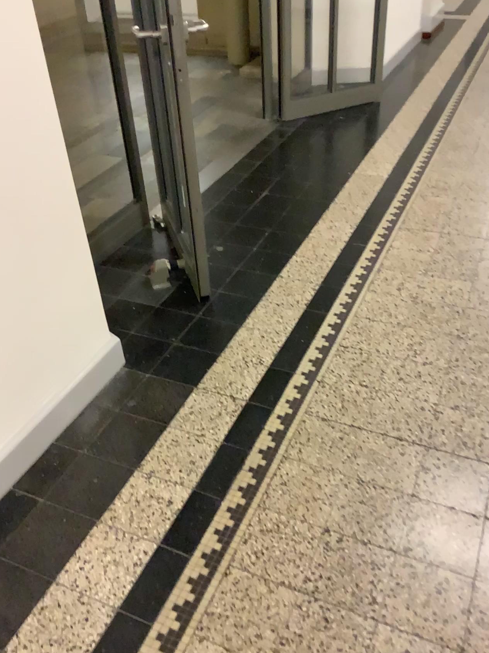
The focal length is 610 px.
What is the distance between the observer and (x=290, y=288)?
2.73 m

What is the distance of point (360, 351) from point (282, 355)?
0.30 m

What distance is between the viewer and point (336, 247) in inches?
118

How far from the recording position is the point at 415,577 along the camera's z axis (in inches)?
62.0

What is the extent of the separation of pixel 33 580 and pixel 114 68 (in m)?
2.17

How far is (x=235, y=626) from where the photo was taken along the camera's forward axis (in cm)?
150

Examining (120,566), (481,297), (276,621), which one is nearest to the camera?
(276,621)

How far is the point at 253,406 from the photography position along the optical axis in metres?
2.13

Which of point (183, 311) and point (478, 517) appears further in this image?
point (183, 311)

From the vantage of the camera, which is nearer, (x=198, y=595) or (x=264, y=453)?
(x=198, y=595)

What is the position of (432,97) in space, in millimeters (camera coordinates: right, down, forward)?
(1456, -1774, 4772)

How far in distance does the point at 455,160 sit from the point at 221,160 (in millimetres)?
1454

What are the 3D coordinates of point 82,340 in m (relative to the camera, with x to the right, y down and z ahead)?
(-0.55, 0.05, 2.09)

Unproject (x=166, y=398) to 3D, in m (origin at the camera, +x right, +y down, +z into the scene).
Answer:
(-0.28, 0.26, 2.19)

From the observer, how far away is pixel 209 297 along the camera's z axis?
2699mm

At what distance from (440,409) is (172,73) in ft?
4.84

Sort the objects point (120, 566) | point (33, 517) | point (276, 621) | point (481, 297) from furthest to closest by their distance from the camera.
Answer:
point (481, 297), point (33, 517), point (120, 566), point (276, 621)

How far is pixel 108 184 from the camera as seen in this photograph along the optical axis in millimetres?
3757

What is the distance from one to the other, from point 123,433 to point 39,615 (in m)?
0.64

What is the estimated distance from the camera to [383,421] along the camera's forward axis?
2033 millimetres

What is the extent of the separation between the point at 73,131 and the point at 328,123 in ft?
6.23

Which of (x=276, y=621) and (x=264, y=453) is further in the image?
(x=264, y=453)

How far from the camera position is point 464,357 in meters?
2.26
